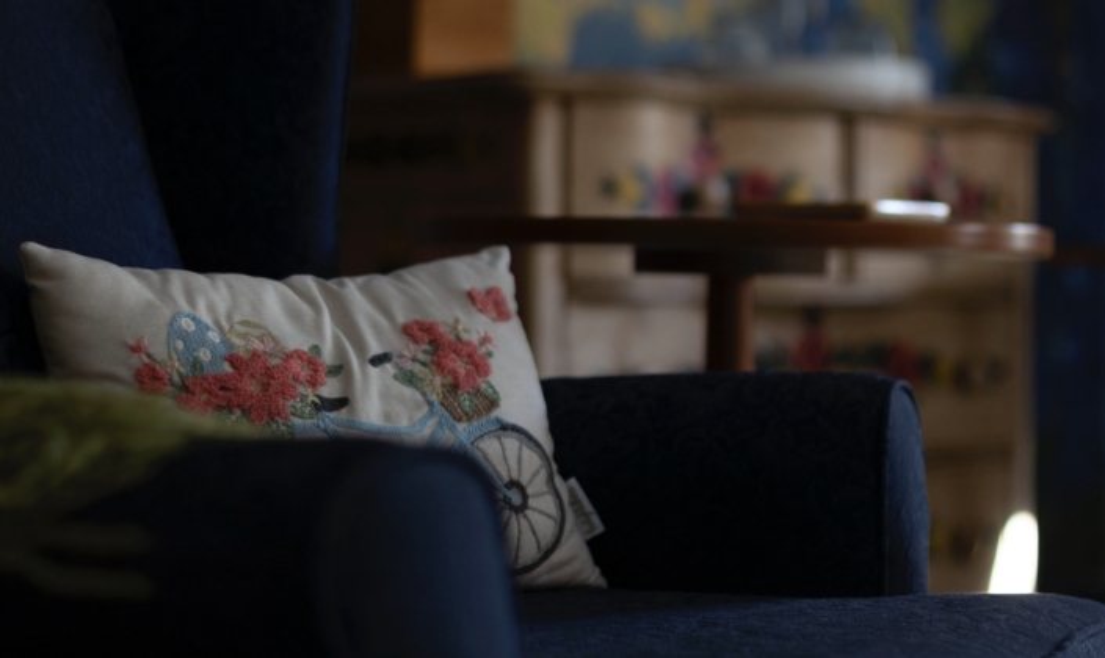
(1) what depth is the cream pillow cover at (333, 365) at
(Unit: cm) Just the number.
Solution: 245.7
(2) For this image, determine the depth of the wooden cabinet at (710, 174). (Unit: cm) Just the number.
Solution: 439.5
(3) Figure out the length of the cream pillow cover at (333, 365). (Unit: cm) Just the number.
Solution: 46.8
